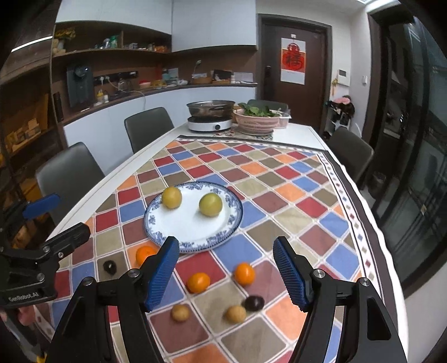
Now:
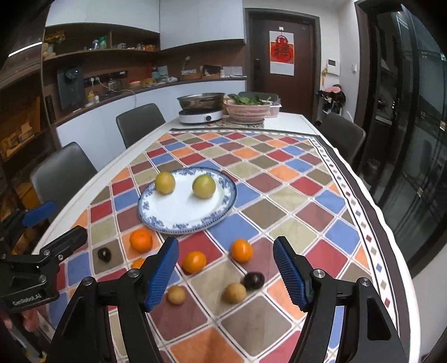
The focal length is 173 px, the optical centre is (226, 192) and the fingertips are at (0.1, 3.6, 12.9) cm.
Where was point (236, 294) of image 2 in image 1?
[236, 315]
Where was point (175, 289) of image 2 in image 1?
[179, 308]
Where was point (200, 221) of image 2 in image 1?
[206, 240]
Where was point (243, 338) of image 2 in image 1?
[240, 354]
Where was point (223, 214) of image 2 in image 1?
[229, 235]
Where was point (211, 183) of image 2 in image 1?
[218, 201]
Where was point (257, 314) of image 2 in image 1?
[255, 334]
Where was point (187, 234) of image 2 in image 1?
[192, 254]
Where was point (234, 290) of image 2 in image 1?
[235, 312]
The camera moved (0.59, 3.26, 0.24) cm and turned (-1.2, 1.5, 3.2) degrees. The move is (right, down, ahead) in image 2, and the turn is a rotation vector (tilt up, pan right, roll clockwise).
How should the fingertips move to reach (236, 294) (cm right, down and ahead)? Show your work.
In image 1: (236, 315)
Lens distortion: too large to triangulate
Depth by eye ≈ 18.6 cm
Right of the camera ≈ 1.3 cm
Down from the camera ≈ 12.6 cm
Offset = (right, down, depth) − fingertips = (1.3, 12.6, 18.6) − (0.1, 3.6, 12.9) = (1.2, 9.0, 5.7) cm
Between the fingers? no
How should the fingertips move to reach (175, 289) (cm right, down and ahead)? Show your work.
In image 1: (179, 308)
Lens distortion: too large to triangulate
Depth by eye ≈ 19.0 cm
Right of the camera ≈ -6.5 cm
Down from the camera ≈ 12.5 cm
Offset = (right, down, depth) − fingertips = (-6.5, 12.5, 19.0) − (0.1, 3.6, 12.9) = (-6.6, 8.9, 6.1) cm
Between the fingers? no
